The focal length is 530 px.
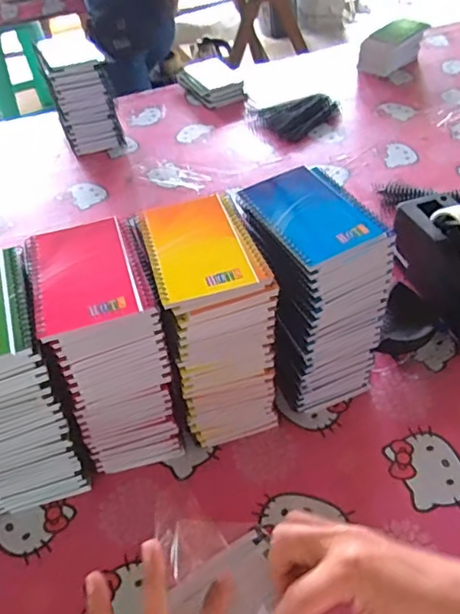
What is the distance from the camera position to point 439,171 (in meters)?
0.903

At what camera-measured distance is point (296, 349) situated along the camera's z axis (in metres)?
0.541

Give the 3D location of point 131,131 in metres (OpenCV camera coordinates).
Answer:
(-0.199, -0.352, 1.055)

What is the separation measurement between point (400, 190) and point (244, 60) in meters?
1.723

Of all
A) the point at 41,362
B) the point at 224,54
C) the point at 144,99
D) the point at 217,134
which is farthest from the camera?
the point at 224,54

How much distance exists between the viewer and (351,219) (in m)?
0.482

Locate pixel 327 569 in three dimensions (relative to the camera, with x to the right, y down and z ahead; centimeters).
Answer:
(5.6, 15.0, 30.6)

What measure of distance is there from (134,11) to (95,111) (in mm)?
892

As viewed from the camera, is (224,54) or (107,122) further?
(224,54)

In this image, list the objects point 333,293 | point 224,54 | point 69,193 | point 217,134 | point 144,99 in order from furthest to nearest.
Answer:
point 224,54 → point 144,99 → point 217,134 → point 69,193 → point 333,293

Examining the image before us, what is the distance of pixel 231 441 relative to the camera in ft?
1.909

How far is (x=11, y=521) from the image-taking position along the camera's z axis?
0.531m

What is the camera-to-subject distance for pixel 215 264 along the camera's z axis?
45.6cm

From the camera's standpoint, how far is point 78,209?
88.2 cm

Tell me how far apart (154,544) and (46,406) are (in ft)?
0.561

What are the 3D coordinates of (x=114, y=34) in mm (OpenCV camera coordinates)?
(-369, -867, 1666)

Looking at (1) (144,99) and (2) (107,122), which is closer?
(2) (107,122)

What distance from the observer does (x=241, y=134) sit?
1019mm

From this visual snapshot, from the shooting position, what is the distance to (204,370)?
1.615 ft

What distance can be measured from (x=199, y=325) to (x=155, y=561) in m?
0.189

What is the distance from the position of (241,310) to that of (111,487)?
0.243m

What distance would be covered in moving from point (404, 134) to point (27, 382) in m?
0.845

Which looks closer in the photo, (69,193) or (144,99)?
(69,193)
